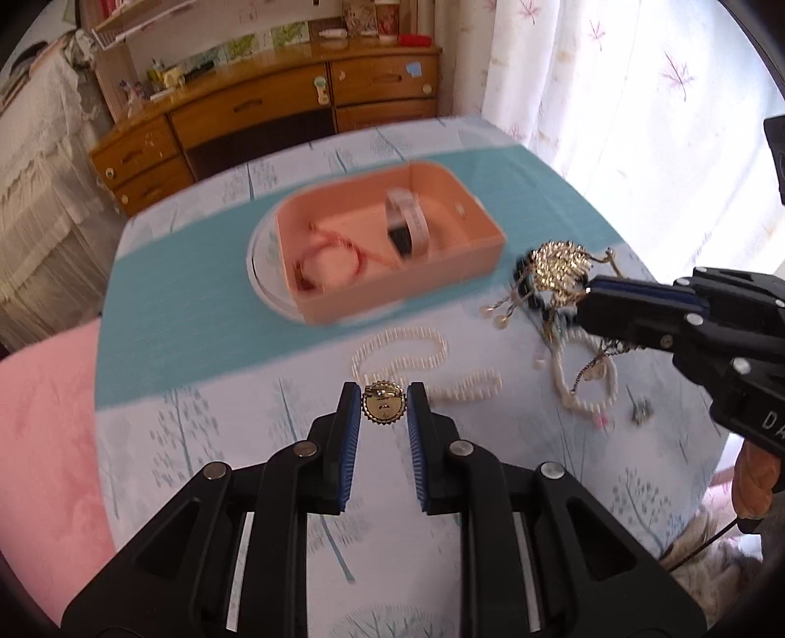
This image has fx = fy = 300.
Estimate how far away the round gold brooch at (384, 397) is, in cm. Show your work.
Actual span ~ 2.0 cm
Edges: (384, 380), (384, 425)
Span in pixels = 425 - 380 = 45 px
Depth = focal length * actual span / span in pixels = 300 * 2.0 / 45 = 13.3 cm
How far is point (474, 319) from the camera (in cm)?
24.4
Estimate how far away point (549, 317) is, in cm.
23.3
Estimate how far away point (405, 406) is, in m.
0.127
